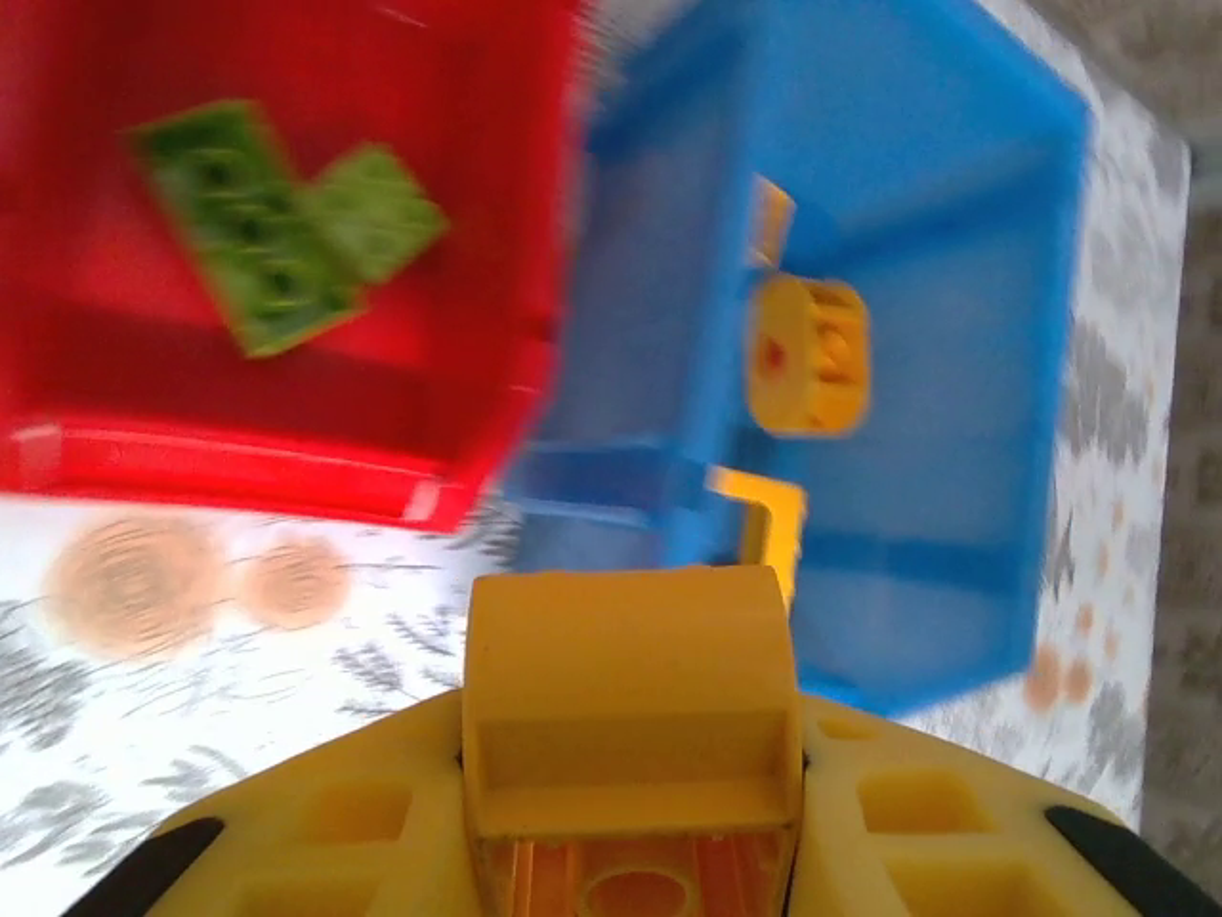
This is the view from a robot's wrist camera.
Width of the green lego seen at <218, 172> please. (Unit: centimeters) The breadth of the green lego seen at <218, 172> is about 3.1 centimeters.
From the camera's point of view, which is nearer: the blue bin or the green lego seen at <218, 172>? Comparing the blue bin with the green lego seen at <218, 172>, the nearer to the camera is the green lego.
